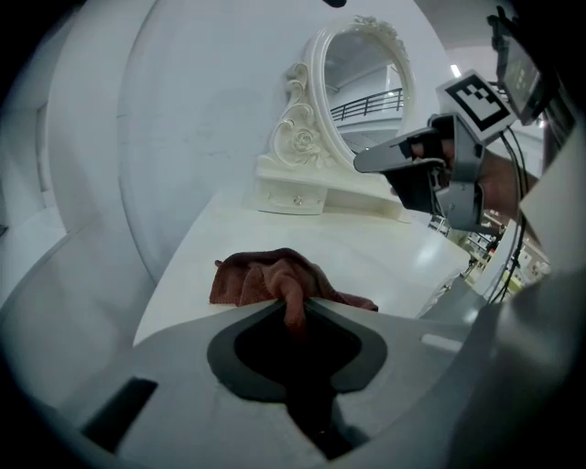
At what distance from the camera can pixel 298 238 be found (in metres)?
0.250

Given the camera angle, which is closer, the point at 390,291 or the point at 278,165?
the point at 390,291

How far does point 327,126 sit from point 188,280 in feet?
1.566

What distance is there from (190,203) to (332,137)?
0.492 metres

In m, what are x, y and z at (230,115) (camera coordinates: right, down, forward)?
(-0.176, -0.328, 0.300)

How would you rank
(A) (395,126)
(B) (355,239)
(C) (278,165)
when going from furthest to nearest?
(A) (395,126), (C) (278,165), (B) (355,239)

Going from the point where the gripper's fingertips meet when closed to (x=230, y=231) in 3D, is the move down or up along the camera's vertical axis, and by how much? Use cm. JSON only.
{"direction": "up", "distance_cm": 5.6}

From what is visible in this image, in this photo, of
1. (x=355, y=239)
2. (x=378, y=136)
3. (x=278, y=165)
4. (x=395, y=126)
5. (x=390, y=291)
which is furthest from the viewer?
(x=378, y=136)

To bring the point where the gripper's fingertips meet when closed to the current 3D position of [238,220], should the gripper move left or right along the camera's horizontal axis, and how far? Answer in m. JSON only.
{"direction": "left", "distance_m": 0.120}

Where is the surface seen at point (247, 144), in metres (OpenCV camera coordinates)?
(-0.133, -0.260, 0.356)

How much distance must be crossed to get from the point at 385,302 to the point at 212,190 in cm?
49.6

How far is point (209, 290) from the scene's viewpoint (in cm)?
12.9

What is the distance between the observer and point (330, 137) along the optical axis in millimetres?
363

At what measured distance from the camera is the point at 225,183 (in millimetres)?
391

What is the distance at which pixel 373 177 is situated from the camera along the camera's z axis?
49.2 cm

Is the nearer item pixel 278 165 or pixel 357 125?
pixel 278 165

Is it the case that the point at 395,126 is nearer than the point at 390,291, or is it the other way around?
the point at 390,291

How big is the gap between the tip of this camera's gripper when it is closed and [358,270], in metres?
0.129

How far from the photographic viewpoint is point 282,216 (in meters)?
0.321

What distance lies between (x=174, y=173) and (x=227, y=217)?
26.9 cm

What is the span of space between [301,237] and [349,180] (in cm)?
35.1

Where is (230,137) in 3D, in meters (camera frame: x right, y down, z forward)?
(-0.180, -0.272, 0.332)

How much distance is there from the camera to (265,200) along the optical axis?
0.308m

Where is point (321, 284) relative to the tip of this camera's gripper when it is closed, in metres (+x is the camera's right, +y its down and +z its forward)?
(0.016, -0.010, 0.002)

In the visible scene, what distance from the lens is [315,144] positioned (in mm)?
378

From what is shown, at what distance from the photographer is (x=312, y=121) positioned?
33.5 centimetres

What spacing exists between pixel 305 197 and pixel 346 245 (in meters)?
0.147
